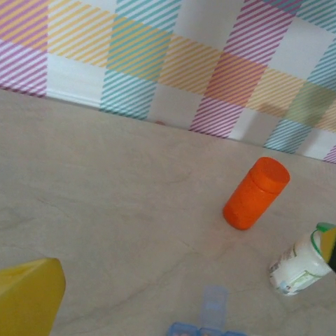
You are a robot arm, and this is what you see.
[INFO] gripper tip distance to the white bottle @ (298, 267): 28 cm
